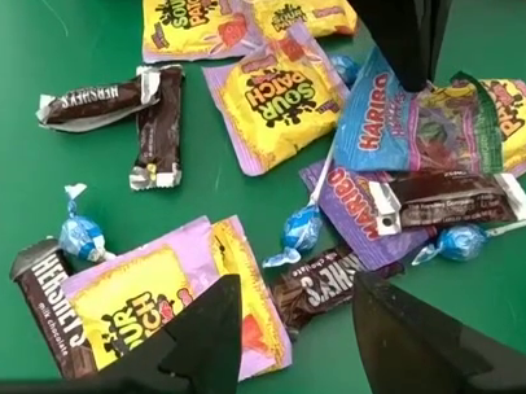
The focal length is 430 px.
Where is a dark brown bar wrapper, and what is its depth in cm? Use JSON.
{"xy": [156, 171], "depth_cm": 23.8}
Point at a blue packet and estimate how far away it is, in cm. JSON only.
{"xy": [406, 131], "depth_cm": 23.2}
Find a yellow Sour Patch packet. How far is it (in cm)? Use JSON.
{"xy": [264, 340], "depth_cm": 20.0}
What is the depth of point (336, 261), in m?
0.21
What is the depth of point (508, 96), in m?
0.24
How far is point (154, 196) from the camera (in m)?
0.24
